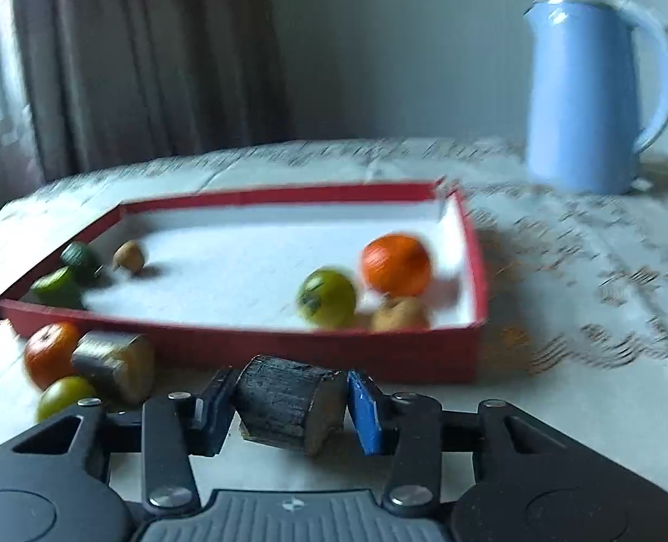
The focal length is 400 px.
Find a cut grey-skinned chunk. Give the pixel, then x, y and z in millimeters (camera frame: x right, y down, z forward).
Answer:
(114, 365), at (-102, 44, 168)

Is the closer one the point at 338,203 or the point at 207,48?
the point at 338,203

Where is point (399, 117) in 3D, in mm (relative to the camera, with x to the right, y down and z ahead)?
(201, -455, 1155)

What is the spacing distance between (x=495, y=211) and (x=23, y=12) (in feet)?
3.205

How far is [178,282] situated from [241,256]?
0.053 meters

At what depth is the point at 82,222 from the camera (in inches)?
17.25

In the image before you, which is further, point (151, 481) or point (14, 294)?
point (14, 294)

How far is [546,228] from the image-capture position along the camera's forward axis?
317 mm

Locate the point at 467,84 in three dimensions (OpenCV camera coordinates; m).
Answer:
(0.378, -0.512, 1.009)

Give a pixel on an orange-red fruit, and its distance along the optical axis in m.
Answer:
[49,354], 0.171 m

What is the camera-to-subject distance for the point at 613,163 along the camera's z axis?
371 millimetres

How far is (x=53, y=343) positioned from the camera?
0.176 metres

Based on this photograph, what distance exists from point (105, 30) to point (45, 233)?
2.071ft

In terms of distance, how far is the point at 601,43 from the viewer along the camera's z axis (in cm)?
31.9

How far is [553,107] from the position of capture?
39.4 centimetres

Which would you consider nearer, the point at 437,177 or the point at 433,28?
the point at 437,177

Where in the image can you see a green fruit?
[62, 398]

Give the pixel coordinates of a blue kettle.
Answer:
[585,95]

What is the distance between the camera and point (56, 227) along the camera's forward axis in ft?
1.440

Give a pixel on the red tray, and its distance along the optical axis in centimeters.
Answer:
(295, 346), 17.7 centimeters

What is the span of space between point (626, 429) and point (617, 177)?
352 millimetres

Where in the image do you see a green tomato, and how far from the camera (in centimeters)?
(327, 297), 20.7 centimeters

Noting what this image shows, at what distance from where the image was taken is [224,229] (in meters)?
0.353
